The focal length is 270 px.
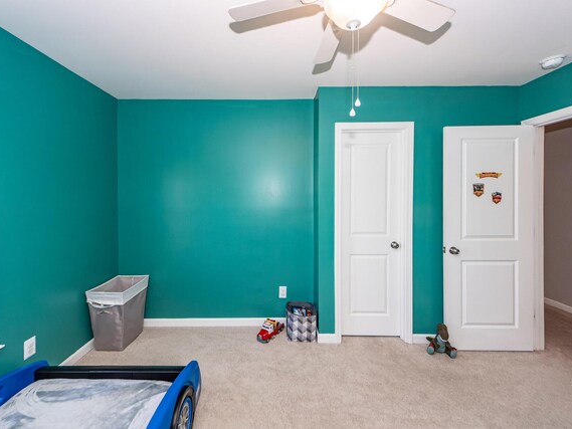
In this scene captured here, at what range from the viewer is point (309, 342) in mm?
2667

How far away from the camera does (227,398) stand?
1.88 meters

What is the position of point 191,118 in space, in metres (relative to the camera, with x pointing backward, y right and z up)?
(-2.93, -1.03, 1.05)

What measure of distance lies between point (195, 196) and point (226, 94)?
3.66ft

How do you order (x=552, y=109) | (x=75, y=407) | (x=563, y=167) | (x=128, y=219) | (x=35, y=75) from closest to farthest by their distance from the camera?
(x=75, y=407)
(x=35, y=75)
(x=552, y=109)
(x=128, y=219)
(x=563, y=167)

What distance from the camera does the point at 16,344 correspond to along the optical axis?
1783mm

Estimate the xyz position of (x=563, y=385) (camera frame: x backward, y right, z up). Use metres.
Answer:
(-2.06, 2.05, -1.26)

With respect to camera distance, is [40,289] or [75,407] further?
[40,289]

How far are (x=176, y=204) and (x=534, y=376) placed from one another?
351cm

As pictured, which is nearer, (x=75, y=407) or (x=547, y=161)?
(x=75, y=407)

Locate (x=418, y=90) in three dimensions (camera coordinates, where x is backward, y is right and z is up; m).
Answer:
(-2.62, 1.26, 1.18)

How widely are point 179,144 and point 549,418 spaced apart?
3683 millimetres

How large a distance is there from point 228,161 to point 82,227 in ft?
4.91

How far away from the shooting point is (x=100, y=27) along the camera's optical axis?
170cm

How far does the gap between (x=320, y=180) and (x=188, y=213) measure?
4.83 feet

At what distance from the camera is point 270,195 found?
9.83 feet

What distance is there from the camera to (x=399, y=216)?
2.70 m

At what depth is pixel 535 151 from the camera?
2494 mm

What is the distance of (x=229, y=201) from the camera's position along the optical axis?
117 inches

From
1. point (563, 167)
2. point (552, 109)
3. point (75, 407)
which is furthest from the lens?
point (563, 167)

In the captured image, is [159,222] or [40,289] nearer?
[40,289]

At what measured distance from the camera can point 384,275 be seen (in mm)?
2740

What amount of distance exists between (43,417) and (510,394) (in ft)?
9.45
